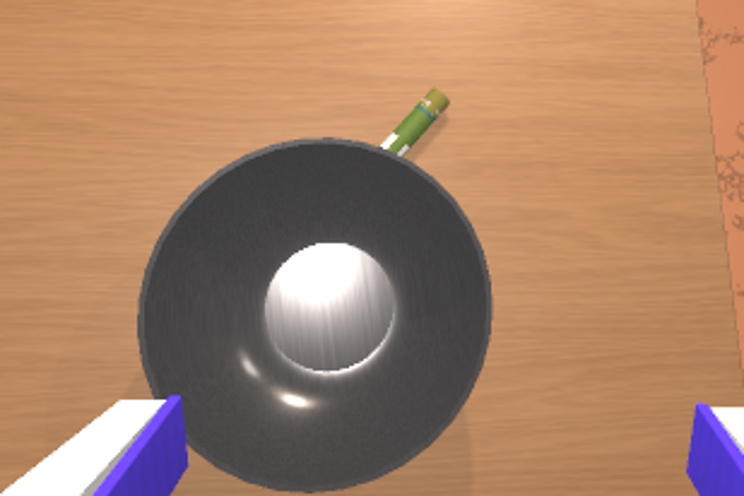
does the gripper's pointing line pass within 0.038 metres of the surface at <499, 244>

No.

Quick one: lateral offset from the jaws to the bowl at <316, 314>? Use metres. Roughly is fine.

0.07 metres left.

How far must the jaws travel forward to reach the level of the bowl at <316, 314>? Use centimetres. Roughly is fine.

23 centimetres.

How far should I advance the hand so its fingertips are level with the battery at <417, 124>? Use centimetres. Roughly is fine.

27 centimetres.

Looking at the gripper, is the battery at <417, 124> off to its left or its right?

Left.

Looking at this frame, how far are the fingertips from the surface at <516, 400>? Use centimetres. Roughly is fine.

27 centimetres.

